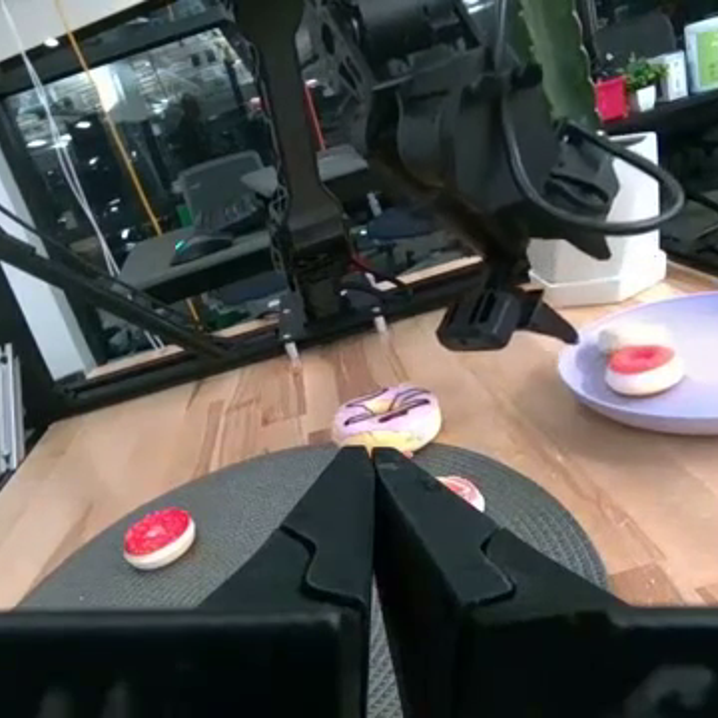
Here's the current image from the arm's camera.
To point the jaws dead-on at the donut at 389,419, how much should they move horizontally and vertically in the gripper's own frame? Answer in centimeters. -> Right by 4 centimeters and down by 15 centimeters
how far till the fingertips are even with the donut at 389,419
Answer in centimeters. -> Roughly 33 centimeters
